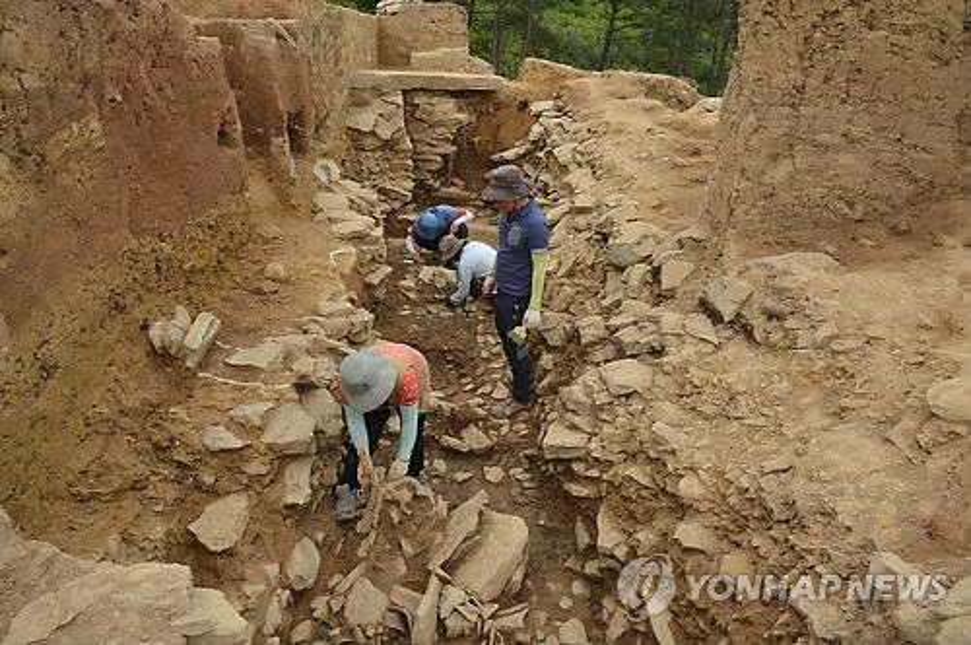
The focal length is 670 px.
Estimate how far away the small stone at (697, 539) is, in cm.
335.4
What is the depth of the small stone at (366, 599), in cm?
344.3
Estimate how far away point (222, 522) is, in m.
3.287
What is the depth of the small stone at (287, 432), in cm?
366.4
